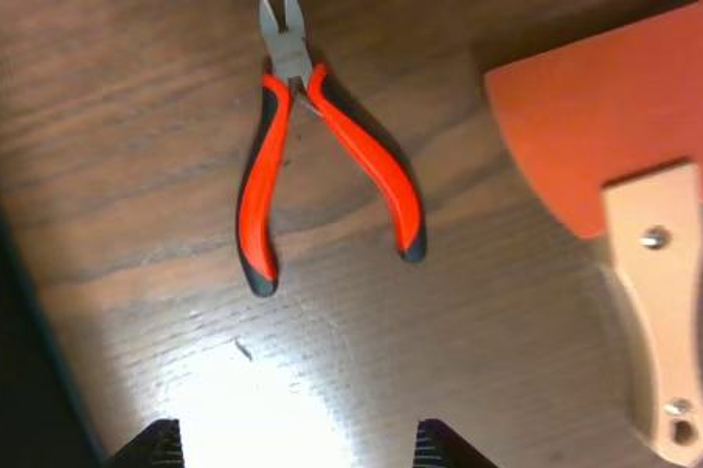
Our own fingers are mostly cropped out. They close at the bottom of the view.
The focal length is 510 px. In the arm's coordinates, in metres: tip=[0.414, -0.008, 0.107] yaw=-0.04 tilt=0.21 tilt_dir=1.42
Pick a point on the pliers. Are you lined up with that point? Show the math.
Pliers: pixel (298, 75)
Spot straight below the gripper: (291, 300)
Error right in the image ~ 0.003 m
Error up in the image ~ 0.087 m
Image right, in the arm's axes = (cos(yaw), sin(yaw)) = (cos(-0.04), sin(-0.04)) = (0.999, -0.040)
Image up, in the arm's axes = (-sin(yaw), cos(yaw)) = (0.040, 0.999)
Move = error right * image right + error up * image up = 0.003 * (0.999, -0.040) + 0.087 * (0.040, 0.999) = (0.006, 0.087) m
Goal = tip + move = (0.414, -0.008) + (0.006, 0.087) = (0.420, 0.079) m
Distance to move = sqrt(0.006**2 + 0.087**2) = 0.087 m
Lined up (within 0.02 m)? 0.087 >= 0.02, so no
